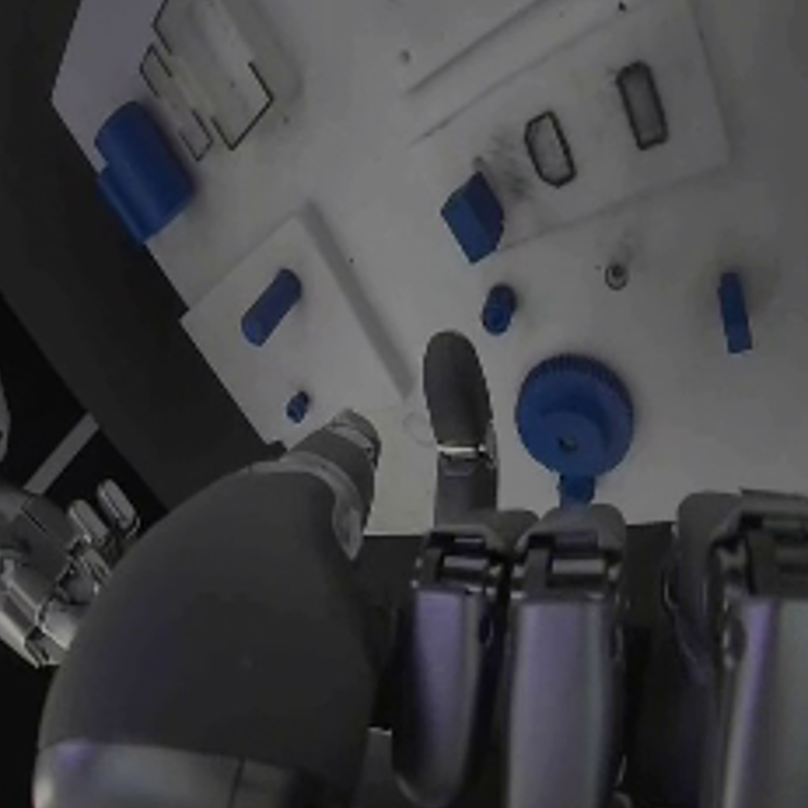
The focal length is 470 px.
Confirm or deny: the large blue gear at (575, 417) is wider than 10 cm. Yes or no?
no
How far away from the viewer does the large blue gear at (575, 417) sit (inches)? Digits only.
8.5
